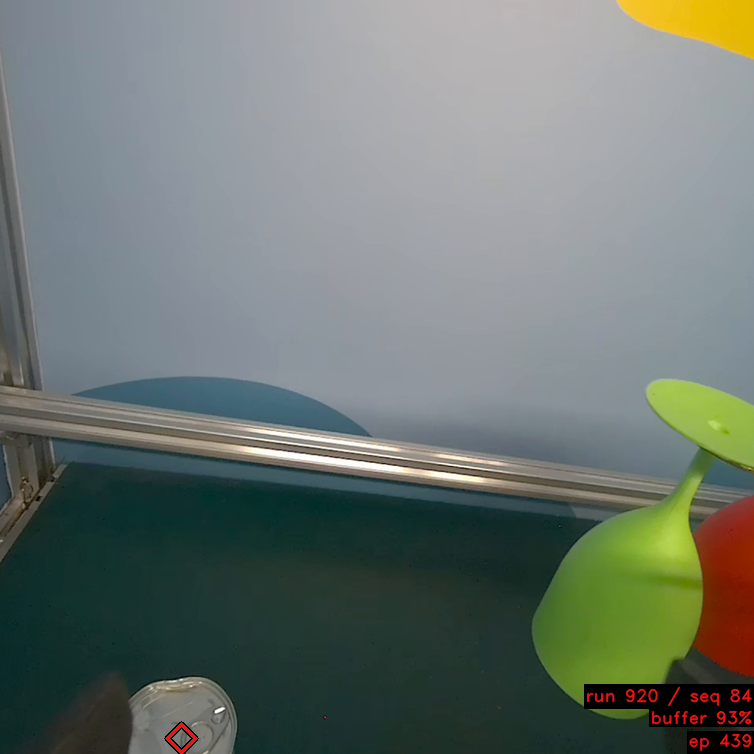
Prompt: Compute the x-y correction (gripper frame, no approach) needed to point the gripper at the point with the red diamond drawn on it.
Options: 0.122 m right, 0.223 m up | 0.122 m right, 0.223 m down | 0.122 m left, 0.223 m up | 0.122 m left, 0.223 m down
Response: 0.122 m left, 0.223 m down

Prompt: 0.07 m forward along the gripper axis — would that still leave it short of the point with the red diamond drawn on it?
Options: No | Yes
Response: Yes

